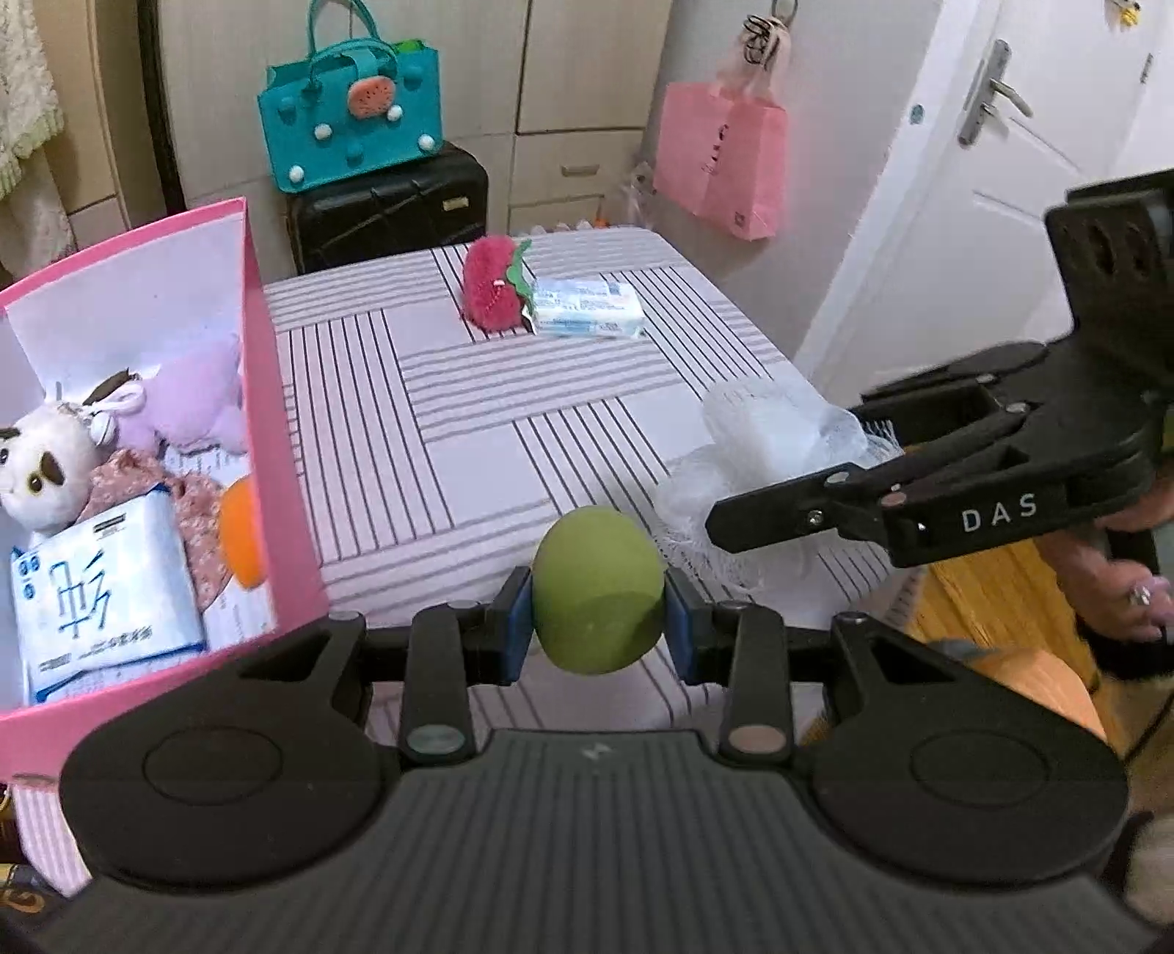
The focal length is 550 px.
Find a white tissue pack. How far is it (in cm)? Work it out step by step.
Pixel: (569, 306)
Edge pixels: (532, 305), (642, 310)
Size in pixels = sqrt((642 - 532)^2 + (310 - 305)^2) = 110 px
Actual size: about 7.9 cm
Distance = focal length * actual size / size in pixels = 550 * 7.9 / 110 = 39.5 cm
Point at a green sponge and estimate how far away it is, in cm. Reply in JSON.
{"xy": [596, 568], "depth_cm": 13.7}
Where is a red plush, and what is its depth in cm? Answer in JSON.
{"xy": [491, 299], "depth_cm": 35.3}
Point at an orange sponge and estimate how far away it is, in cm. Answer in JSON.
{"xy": [238, 514], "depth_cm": 21.1}
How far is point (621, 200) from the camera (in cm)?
123.5
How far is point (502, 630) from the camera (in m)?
0.11
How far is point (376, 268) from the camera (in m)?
0.41
